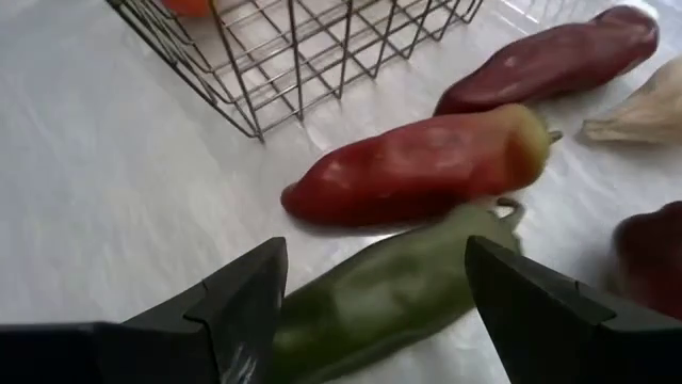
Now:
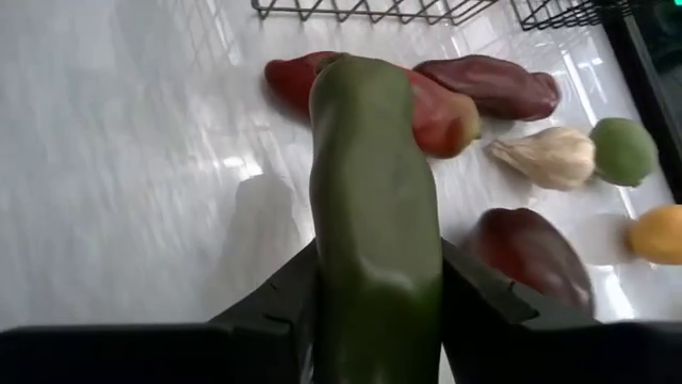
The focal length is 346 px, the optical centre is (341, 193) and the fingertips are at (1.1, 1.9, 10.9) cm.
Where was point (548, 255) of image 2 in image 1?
out of view
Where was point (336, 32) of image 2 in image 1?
[339, 111]
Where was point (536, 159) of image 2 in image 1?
[661, 118]
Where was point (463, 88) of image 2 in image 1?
[510, 91]
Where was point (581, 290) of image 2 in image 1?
out of view
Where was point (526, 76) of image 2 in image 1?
[587, 30]
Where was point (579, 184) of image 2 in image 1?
out of view
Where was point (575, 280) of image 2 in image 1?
out of view
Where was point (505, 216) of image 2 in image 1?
[649, 222]
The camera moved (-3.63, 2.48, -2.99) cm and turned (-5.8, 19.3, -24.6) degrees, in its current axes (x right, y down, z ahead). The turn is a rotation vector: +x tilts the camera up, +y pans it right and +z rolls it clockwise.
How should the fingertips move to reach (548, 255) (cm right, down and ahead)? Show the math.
Match in image 1: out of view, so can't triangulate
Depth by eye ≈ 17.8 cm
Right of the camera ≈ 10.8 cm
Down from the camera ≈ 3.2 cm
From the fingertips = (right, down, depth) - fingertips = (10.8, 3.2, 17.8) - (1.1, 1.9, 10.9) = (9.7, 1.3, 6.9) cm
Between the fingers? no
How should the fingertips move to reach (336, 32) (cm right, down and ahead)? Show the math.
Match in image 1: (339, 111)
Lens distortion: small
With the camera's turn undone = (339, 111) rotated by (5.8, -19.3, 24.6) degrees = (266, 51)
Parallax in x = 266 - 336 = -70 px
Pixels from centre = 266 - 341 = -75 px
Depth = (focal length · move right - pixels from centre · move ahead) / parallax = (346 · (-3.63) - (-75) · (-2.99)) / (-70) = (-1255.98 - 224.25) / (-70) = -1480.23 / (-70) = 21.1 cm
Right of the camera = (x - centre x) · depth / focal length = (336 - 341) · 21.1 / 346 = -0.3 cm
Down from the camera = (y - centre y) · depth / focal length = (32 - 193) · 21.1 / 346 = -9.8 cm
From the fingertips = (right, down, depth) - fingertips = (-0.3, -9.8, 21.1) - (1.1, 1.9, 10.9) = (-1.4, -11.7, 10.2) cm
Between the fingers? no
